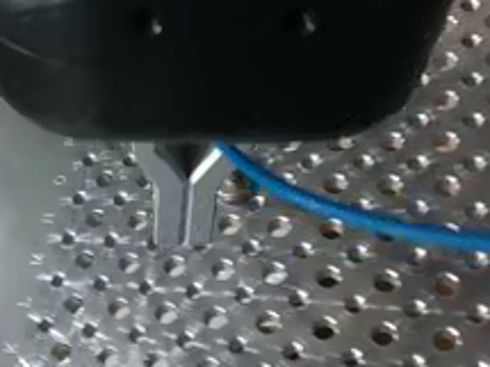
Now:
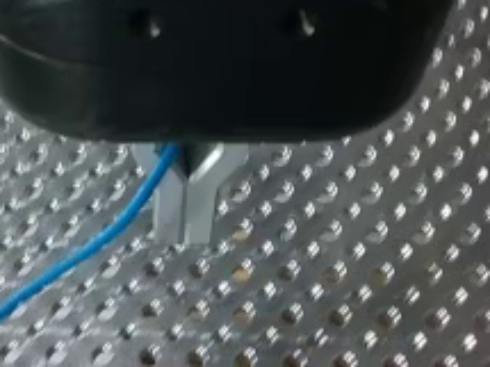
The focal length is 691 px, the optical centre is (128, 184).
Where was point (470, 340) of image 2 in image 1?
out of view
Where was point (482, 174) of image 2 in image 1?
out of view
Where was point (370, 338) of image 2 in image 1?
out of view
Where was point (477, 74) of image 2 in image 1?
out of view
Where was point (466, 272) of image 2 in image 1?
out of view
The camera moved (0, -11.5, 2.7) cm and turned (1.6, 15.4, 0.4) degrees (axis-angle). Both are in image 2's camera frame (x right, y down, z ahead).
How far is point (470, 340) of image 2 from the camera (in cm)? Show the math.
In image 1: out of view, so can't triangulate
Depth by eye ≈ 28.6 cm
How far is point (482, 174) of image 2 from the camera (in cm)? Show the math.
In image 1: out of view, so can't triangulate
Depth by eye ≈ 32.3 cm
